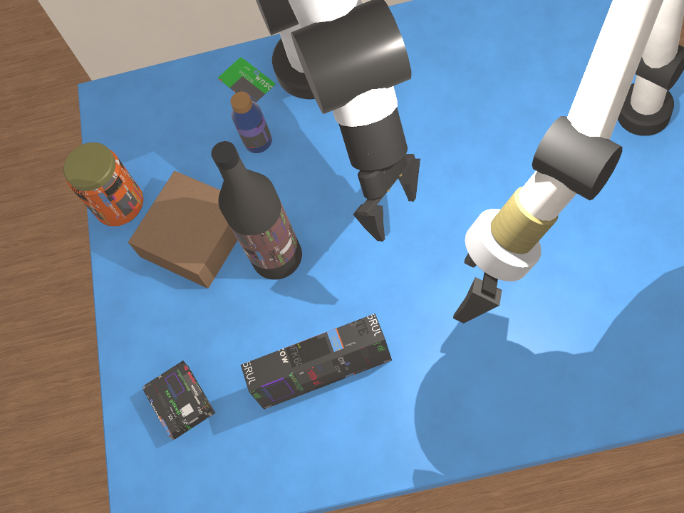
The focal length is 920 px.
- what depth is the bottle at pixel [256, 216] at
a. 1.17 m
b. 0.75 m
c. 1.84 m
d. 0.48 m
- a. 1.17 m
- Compare the depth of the box at pixel [178, 400] and the card at pixel [246, 80]. Which is farther?
a. the box
b. the card
- b. the card
- How far into the scene is pixel [489, 445], counting from the camera?
a. 1.20 m
b. 0.82 m
- a. 1.20 m
- What's the range from the camera to pixel [417, 118]?
a. 0.19 m
b. 1.42 m
c. 0.37 m
d. 0.73 m
- b. 1.42 m
- Which has the larger distance to the camera, pixel [290, 84] or pixel [280, 227]?
a. pixel [290, 84]
b. pixel [280, 227]
- a. pixel [290, 84]
- Calculate the distance from the box at pixel [178, 400] to the card at pixel [246, 80].
a. 0.97 m
b. 0.54 m
c. 1.74 m
d. 3.12 m
- b. 0.54 m
- Depth estimate for pixel [339, 369], please.
a. 2.61 m
b. 1.23 m
- b. 1.23 m
- how far away is pixel [294, 243] from the camera in this shot
a. 2.69 m
b. 1.31 m
c. 0.63 m
d. 0.31 m
- b. 1.31 m
